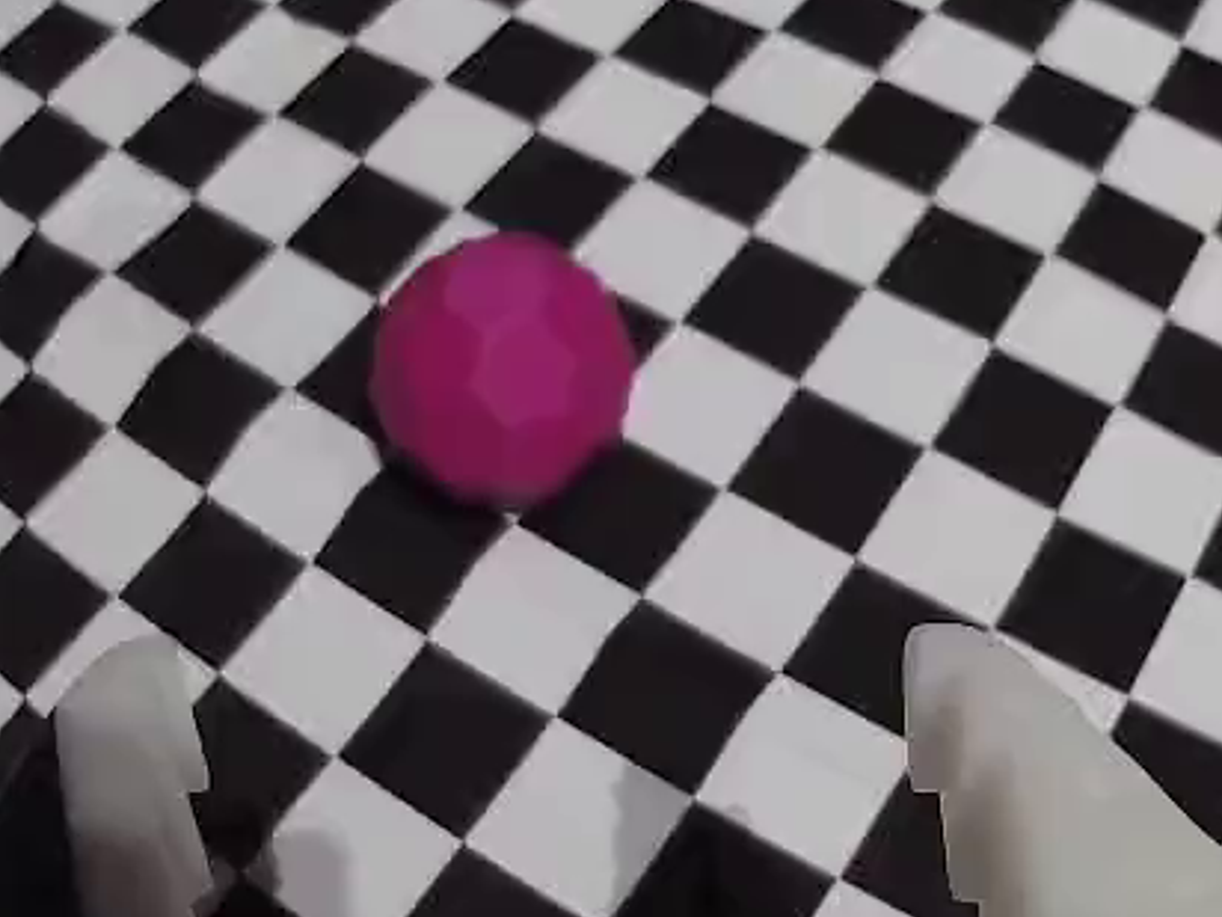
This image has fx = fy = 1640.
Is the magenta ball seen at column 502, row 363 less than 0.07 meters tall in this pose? yes
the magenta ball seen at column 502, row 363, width 0.032 meters
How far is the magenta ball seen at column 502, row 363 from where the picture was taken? 0.194 meters
